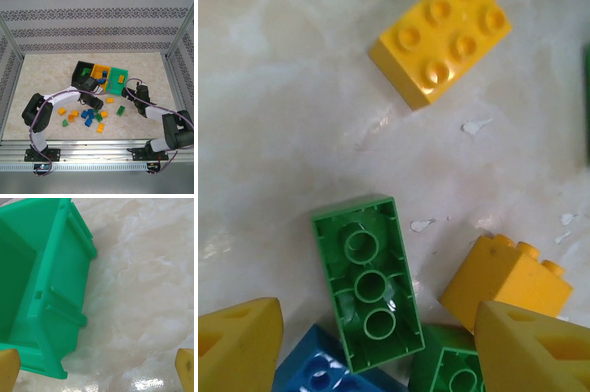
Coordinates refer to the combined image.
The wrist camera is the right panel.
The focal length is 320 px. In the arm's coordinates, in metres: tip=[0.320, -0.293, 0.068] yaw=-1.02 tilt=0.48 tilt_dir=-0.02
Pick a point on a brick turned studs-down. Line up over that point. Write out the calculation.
Brick turned studs-down: at (366, 282)
Going straight down, the gripper lands at: (357, 284)
Gap right in the picture: about 0.005 m
Gap up in the picture: about -0.001 m
Picture right, in the arm's axes = (cos(yaw), sin(yaw)) = (cos(-1.02), sin(-1.02)) = (0.523, -0.852)
Picture up, in the arm's axes = (-sin(yaw), cos(yaw)) = (0.852, 0.523)
Move = gap right * picture right + gap up * picture up = 0.005 * (0.523, -0.852) + (-0.001) * (0.852, 0.523) = (0.002, -0.005) m
Target = tip + move = (0.320, -0.293) + (0.002, -0.005) = (0.322, -0.298) m
Distance to move = sqrt(0.002^2 + (-0.005)^2) = 0.005 m
Lined up to begin with (within 0.02 m)? 0.005 < 0.02, so yes
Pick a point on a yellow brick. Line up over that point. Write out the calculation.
Yellow brick: at (440, 49)
Going straight down, the gripper lands at: (357, 284)
Gap right in the picture: about 0.032 m
Gap up in the picture: about 0.091 m
Picture right, in the arm's axes = (cos(yaw), sin(yaw)) = (cos(-1.02), sin(-1.02)) = (0.523, -0.852)
Picture up, in the arm's axes = (-sin(yaw), cos(yaw)) = (0.852, 0.523)
Move = gap right * picture right + gap up * picture up = 0.032 * (0.523, -0.852) + 0.091 * (0.852, 0.523) = (0.094, 0.020) m
Target = tip + move = (0.320, -0.293) + (0.094, 0.020) = (0.414, -0.273) m
Distance to move = sqrt(0.094^2 + 0.020^2) = 0.096 m
Lined up to begin with (within 0.02 m)? 0.096 >= 0.02, so no
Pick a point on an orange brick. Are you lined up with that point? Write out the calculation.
Orange brick: at (504, 278)
Going straight down, the gripper lands at: (357, 284)
Gap right in the picture: about 0.057 m
Gap up in the picture: about 0.001 m
Picture right, in the arm's axes = (cos(yaw), sin(yaw)) = (cos(-1.02), sin(-1.02)) = (0.523, -0.852)
Picture up, in the arm's axes = (-sin(yaw), cos(yaw)) = (0.852, 0.523)
Move = gap right * picture right + gap up * picture up = 0.057 * (0.523, -0.852) + 0.001 * (0.852, 0.523) = (0.031, -0.048) m
Target = tip + move = (0.320, -0.293) + (0.031, -0.048) = (0.351, -0.341) m
Distance to move = sqrt(0.031^2 + (-0.048)^2) = 0.057 m
Lined up (within 0.02 m)? 0.057 >= 0.02, so no
